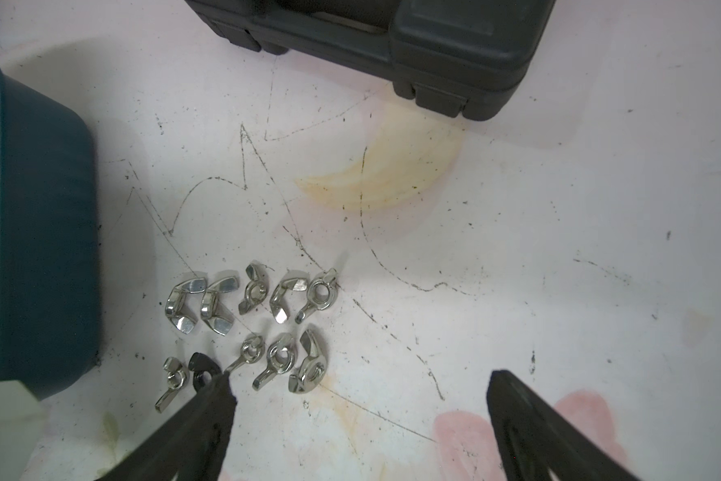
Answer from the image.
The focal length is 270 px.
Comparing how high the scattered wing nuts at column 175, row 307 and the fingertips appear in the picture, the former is higher.
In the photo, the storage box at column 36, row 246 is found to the left of the gripper.
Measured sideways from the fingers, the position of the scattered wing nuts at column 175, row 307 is 13.3 centimetres left.
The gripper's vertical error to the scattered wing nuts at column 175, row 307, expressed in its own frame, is 4.6 centimetres down.
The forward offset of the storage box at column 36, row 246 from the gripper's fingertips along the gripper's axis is 9.4 centimetres.
